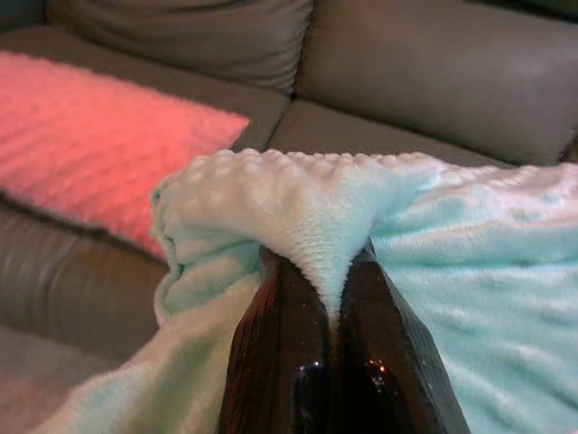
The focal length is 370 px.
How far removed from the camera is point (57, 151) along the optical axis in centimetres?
39.4

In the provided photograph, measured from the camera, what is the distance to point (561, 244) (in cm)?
11.0

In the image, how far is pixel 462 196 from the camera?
11.7 cm

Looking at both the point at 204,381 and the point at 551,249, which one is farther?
the point at 551,249

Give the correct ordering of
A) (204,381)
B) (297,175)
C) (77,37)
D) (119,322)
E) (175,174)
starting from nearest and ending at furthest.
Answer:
(204,381) → (297,175) → (175,174) → (119,322) → (77,37)

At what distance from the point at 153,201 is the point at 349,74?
727 millimetres

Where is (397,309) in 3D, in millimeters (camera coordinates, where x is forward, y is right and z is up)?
(65, 19, -16)

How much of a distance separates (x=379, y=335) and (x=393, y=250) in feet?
0.158

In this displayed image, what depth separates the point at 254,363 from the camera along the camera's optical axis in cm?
6.0

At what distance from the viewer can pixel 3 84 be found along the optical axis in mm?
449

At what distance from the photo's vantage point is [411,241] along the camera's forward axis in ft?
0.352

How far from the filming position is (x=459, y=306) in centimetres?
10.1

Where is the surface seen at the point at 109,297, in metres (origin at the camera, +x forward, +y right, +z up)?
(0.408, -0.203, -0.089)

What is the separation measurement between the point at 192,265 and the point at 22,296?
41.3 centimetres

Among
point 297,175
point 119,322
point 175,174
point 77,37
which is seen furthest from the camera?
point 77,37

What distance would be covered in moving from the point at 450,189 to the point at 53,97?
0.487 meters

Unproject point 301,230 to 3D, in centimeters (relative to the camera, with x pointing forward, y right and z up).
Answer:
(7.6, 0.2, -0.2)

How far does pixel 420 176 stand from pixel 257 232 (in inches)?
2.53

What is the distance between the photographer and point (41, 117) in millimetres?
414

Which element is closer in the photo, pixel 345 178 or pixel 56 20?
pixel 345 178

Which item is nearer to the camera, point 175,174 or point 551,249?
point 551,249

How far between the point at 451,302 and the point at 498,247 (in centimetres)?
2.4

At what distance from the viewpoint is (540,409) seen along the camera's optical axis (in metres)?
0.089
